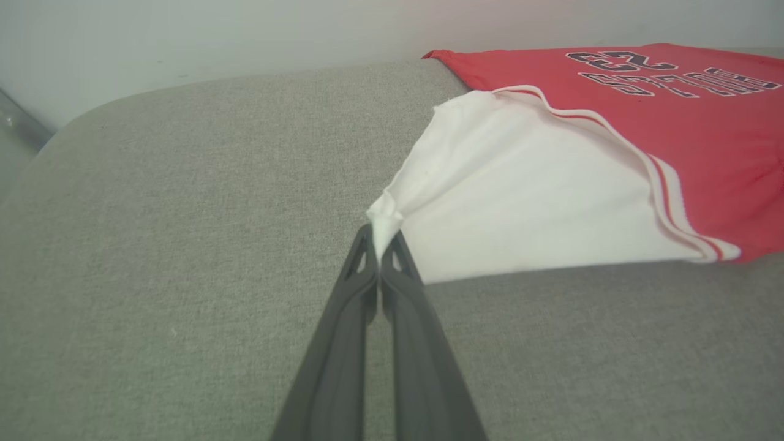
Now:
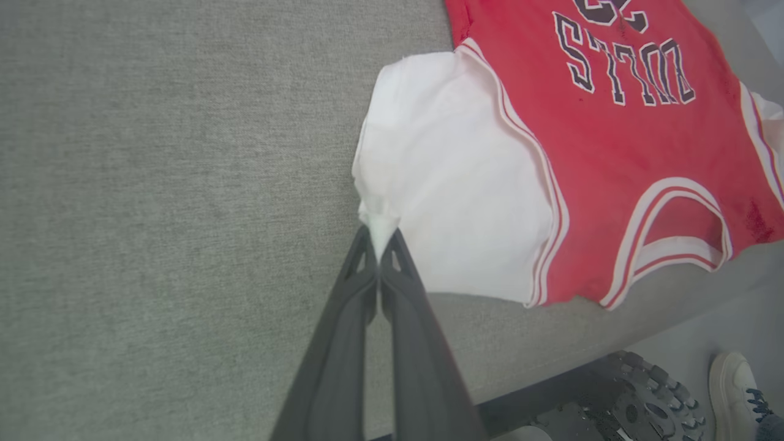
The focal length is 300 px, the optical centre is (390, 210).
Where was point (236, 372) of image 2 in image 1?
out of view
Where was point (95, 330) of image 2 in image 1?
out of view
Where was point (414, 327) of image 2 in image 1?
on the gripper
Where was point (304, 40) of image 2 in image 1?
[501, 347]
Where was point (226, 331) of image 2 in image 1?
out of view
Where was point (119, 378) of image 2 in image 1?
out of view
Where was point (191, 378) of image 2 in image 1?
out of view
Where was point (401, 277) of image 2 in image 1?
on the gripper
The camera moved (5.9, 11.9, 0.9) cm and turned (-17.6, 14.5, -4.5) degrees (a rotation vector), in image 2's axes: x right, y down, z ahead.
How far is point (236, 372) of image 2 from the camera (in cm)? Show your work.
Match in image 1: out of view, so can't triangulate
Depth: about 13.2 cm
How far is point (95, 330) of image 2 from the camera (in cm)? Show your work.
Match in image 1: out of view, so can't triangulate
Depth: about 11.9 cm
